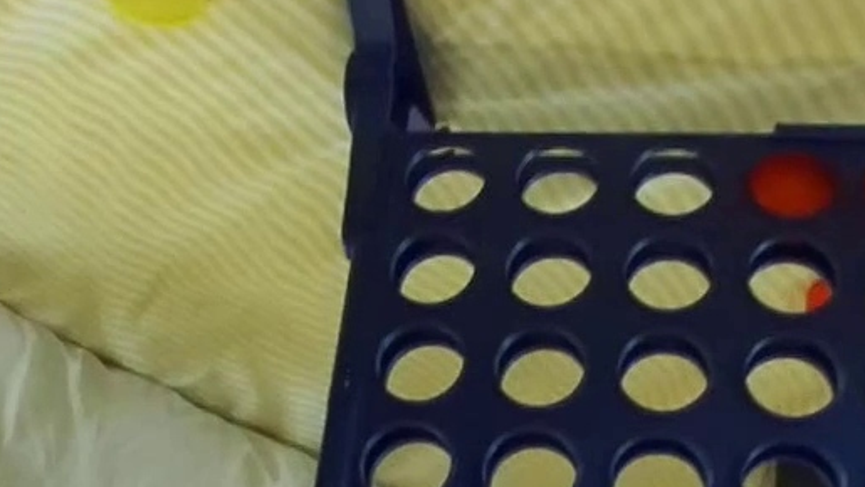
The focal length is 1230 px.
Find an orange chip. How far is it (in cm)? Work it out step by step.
Pixel: (790, 183)
Edge pixels: (749, 185), (832, 185)
Size in pixels = 832 - 749 = 83 px
Physical size ≈ 2.4 cm
Depth = focal length × physical size / size in pixels = 1230 × 2.4 / 83 = 35.6 cm
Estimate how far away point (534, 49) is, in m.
0.399
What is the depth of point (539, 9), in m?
0.385
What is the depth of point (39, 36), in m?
0.418
